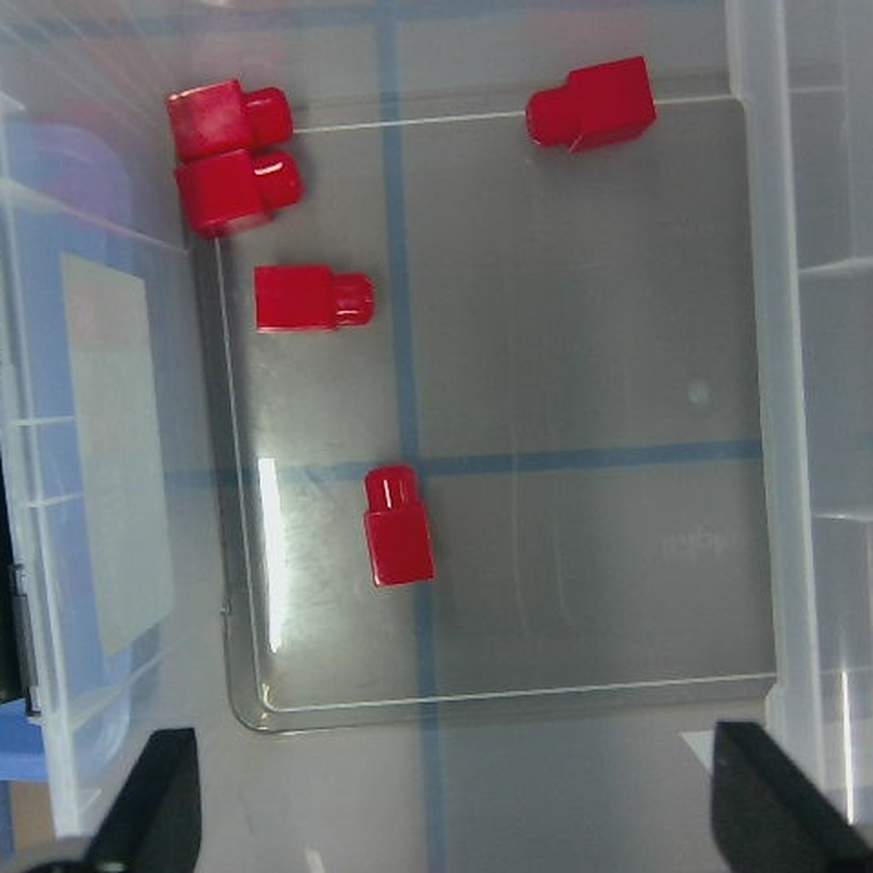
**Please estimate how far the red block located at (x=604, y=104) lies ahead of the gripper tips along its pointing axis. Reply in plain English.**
265 mm more.

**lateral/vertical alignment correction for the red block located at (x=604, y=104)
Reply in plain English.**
Move 90 mm right and 188 mm up to align with the red block located at (x=604, y=104).

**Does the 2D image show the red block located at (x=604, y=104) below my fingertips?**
No.

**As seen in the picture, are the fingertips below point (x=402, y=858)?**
No.

